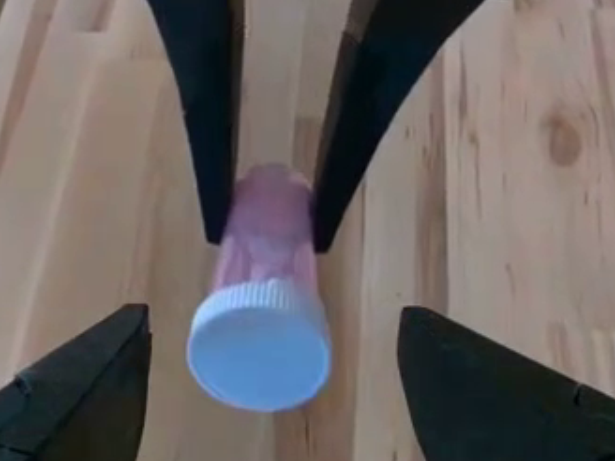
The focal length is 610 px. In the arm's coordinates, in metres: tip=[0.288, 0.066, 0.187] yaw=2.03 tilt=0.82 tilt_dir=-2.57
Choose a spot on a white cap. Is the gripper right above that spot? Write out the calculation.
White cap: pixel (274, 375)
Going straight down, the gripper lands at: (307, 459)
Gap right in the picture: about -0.003 m
Gap up in the picture: about -0.004 m
Picture right, in the arm's axes = (cos(yaw), sin(yaw)) = (cos(2.03), sin(2.03)) = (-0.443, 0.896)
Picture up, in the arm's axes = (-sin(yaw), cos(yaw)) = (-0.896, -0.443)
Move = gap right * picture right + gap up * picture up = -0.003 * (-0.443, 0.896) + (-0.004) * (-0.896, -0.443) = (0.005, -0.001) m
Target = tip + move = (0.288, 0.066) + (0.005, -0.001) = (0.293, 0.065) m
Distance to move = sqrt(0.005^2 + (-0.001)^2) = 0.005 m
Lined up (within 0.02 m)? 0.005 < 0.02, so yes
